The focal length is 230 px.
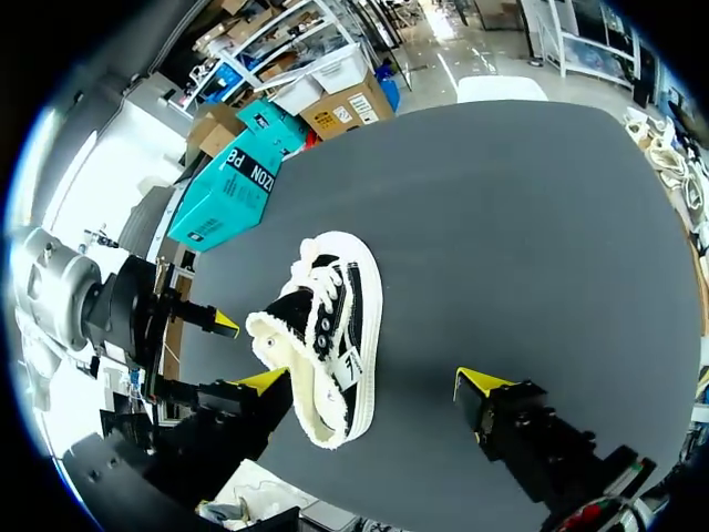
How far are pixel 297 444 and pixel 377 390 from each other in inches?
6.26

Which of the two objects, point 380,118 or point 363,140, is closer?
point 363,140

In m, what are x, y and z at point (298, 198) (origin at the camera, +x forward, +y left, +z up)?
(0.439, 0.146, 0.170)

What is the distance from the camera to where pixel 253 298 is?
1.318 feet

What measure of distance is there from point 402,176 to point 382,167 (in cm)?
4.9

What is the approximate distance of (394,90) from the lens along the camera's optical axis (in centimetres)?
153.9

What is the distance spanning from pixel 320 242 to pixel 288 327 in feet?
0.448

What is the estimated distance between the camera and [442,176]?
0.987ft

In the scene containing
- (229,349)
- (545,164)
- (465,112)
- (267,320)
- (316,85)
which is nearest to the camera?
(267,320)

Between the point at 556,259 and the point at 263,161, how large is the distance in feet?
2.033

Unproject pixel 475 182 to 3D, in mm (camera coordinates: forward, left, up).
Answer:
(274, -145, 137)

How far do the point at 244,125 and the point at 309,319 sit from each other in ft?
6.897

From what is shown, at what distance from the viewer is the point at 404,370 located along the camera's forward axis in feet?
0.795

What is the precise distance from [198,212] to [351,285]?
432 mm

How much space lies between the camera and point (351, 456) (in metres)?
0.230

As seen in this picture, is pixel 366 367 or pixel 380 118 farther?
pixel 380 118

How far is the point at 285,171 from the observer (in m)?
0.516

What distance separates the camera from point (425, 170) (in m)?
0.318

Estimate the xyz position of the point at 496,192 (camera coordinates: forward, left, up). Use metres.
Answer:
(0.256, -0.166, 0.118)

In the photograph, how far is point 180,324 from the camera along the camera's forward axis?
1.046 metres

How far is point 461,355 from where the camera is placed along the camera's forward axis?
0.725ft

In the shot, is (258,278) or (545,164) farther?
(258,278)

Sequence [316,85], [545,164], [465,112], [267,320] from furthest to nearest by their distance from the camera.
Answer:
1. [316,85]
2. [465,112]
3. [545,164]
4. [267,320]
